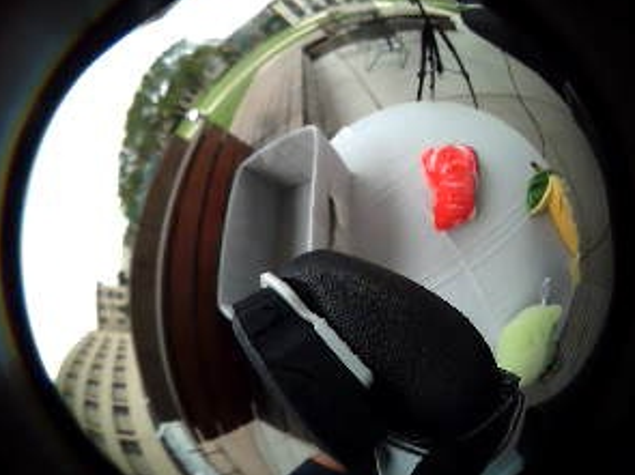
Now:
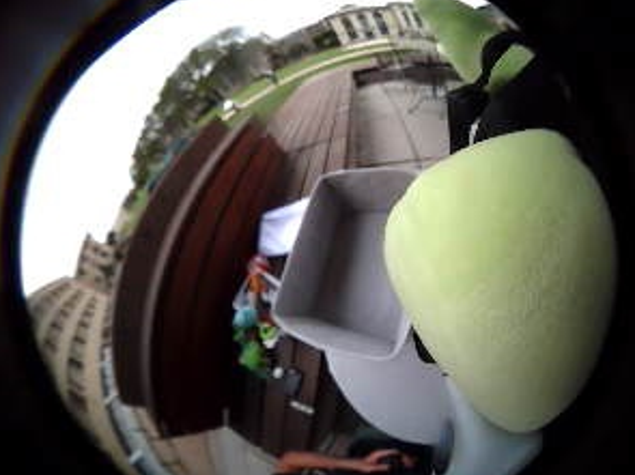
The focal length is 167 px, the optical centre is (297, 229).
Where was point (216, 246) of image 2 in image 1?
[202, 255]
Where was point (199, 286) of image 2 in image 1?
[196, 296]
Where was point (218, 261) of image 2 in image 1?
[208, 268]
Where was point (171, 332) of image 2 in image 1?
[181, 343]
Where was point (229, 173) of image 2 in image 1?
[197, 183]
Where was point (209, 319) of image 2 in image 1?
[214, 323]
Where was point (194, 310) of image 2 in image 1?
[198, 318]
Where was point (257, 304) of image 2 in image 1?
hidden
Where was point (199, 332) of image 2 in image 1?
[207, 337]
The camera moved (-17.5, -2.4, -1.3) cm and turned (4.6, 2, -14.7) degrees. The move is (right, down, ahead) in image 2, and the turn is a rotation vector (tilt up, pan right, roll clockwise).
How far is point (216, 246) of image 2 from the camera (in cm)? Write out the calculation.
Same point in image 1: (202, 255)
Lens distortion: too large to triangulate
Estimated depth: about 94.3 cm
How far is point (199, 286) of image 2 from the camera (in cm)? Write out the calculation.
Same point in image 1: (196, 296)
Lens distortion: too large to triangulate
Estimated depth: about 82.6 cm
